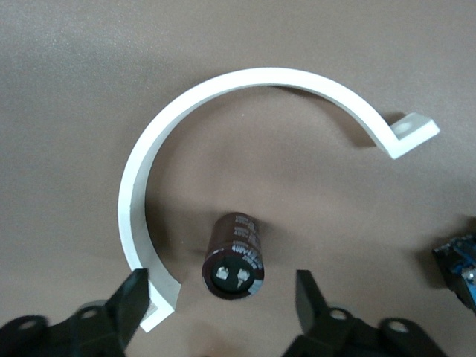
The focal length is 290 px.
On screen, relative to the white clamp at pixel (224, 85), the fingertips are lower.
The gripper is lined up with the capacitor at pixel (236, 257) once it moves 0.3 inches to the right and 1.1 inches up.
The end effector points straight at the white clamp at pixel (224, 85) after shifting 0.1 inches to the right and 4.3 inches up.
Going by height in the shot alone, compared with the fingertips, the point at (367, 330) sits lower.
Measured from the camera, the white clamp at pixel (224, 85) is 5.4 inches away.
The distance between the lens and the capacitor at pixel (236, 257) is 5.4 inches.
